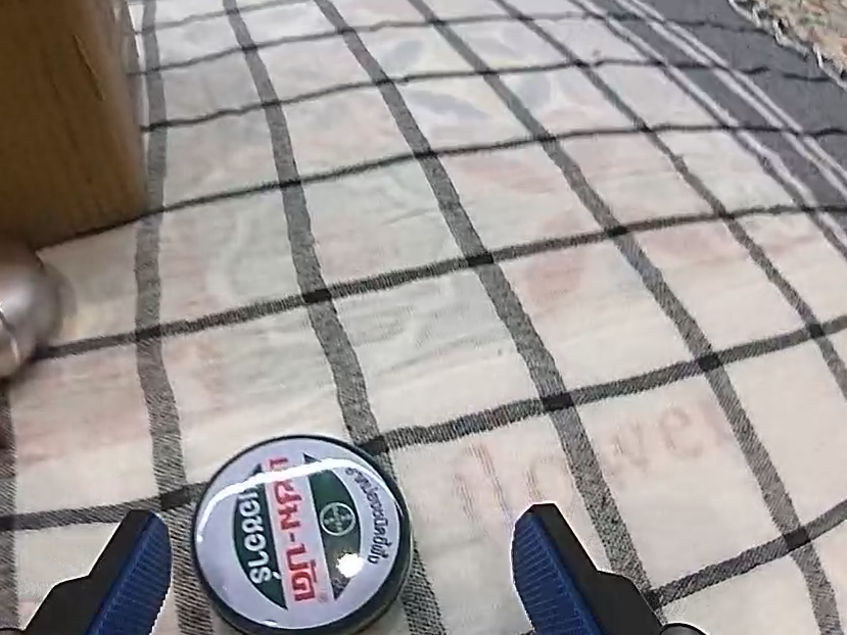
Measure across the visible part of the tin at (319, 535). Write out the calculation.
Physical size: about 4.6 cm
Edge pixels: (201, 576), (404, 506)
Size in pixels = sqrt((404 - 201)^2 + (576 - 506)^2) = 215 px
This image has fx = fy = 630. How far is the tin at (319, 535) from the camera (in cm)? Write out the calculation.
Depth = focal length * physical size / size in pixels = 630 * 4.6 / 215 = 13.5 cm
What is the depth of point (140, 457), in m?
0.162
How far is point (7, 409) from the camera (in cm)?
17.3
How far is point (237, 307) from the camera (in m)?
0.190
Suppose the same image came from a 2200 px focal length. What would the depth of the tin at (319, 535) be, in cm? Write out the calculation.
Depth = focal length * physical size / size in pixels = 2200 * 4.6 / 215 = 47.1 cm
